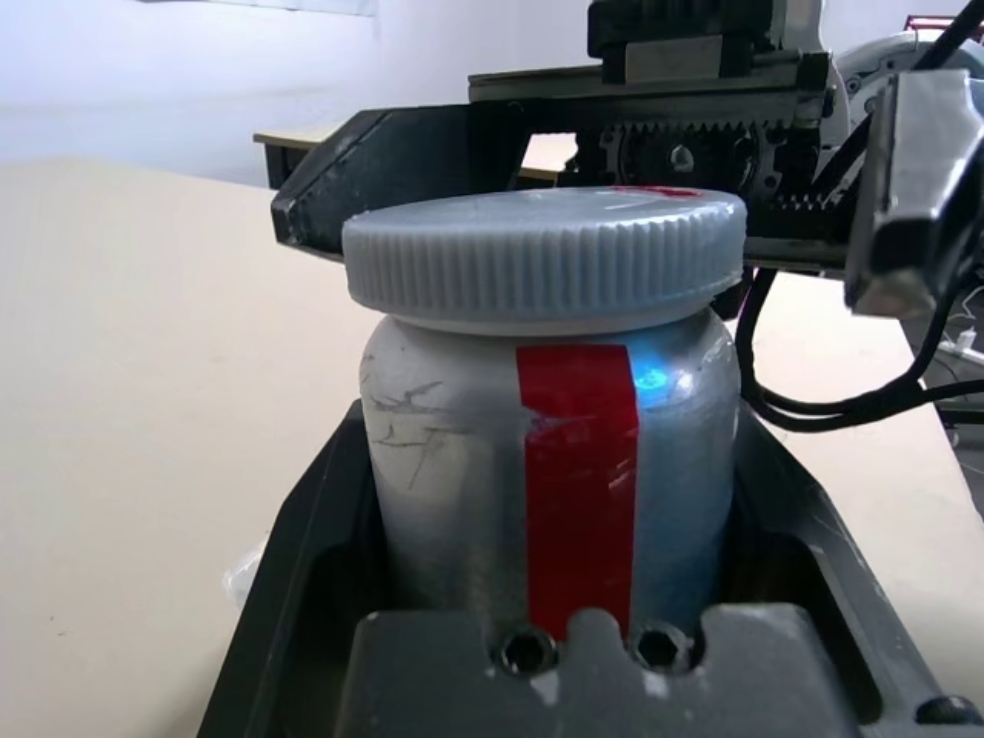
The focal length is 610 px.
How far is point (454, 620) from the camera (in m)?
0.06
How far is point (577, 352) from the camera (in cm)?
7.2
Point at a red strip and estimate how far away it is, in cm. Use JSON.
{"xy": [578, 388], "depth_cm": 7.0}
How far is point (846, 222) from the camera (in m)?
0.14
